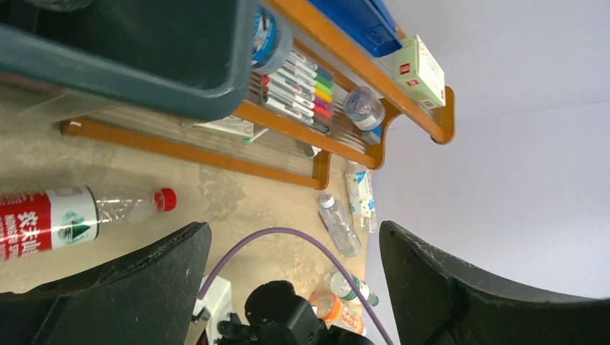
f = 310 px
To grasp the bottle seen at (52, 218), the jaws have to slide left.
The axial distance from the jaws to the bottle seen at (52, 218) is 3 inches.
